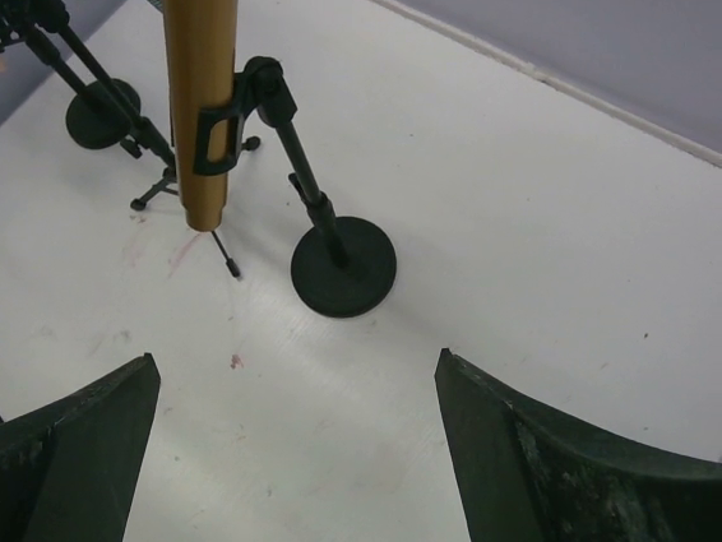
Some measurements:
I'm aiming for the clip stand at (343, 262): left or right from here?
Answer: right
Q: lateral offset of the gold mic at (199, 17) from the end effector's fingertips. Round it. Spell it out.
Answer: left five centimetres
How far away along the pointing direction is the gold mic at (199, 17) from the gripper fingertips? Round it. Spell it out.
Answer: sixteen centimetres
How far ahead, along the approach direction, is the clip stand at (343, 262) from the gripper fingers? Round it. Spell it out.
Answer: twenty-nine centimetres
